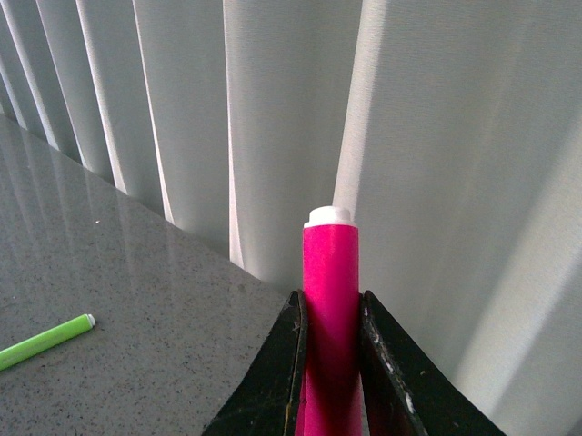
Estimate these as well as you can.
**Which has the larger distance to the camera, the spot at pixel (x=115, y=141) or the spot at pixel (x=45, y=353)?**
The spot at pixel (x=115, y=141), it's more distant.

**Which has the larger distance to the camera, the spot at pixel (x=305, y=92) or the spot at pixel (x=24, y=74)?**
The spot at pixel (x=24, y=74), it's more distant.

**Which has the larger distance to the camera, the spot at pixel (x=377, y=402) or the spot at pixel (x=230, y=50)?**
The spot at pixel (x=230, y=50), it's more distant.

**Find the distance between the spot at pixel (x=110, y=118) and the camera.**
The spot at pixel (x=110, y=118) sits about 51.0 centimeters away.

